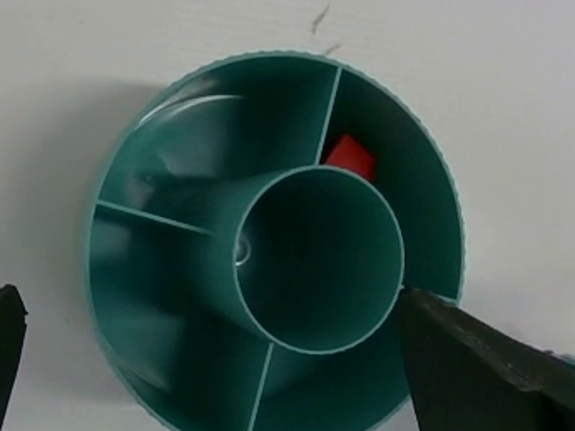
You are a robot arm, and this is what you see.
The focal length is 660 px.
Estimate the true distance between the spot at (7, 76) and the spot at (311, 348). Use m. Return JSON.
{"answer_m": 0.185}
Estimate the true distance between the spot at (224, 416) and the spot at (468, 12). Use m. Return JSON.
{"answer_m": 0.265}
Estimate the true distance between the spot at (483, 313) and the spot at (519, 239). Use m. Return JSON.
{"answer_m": 0.049}
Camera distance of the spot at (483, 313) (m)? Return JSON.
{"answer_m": 0.383}
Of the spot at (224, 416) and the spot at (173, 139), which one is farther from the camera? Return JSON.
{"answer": "spot at (173, 139)"}
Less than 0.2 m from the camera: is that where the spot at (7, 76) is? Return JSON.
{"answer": false}
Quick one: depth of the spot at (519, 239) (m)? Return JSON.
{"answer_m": 0.393}
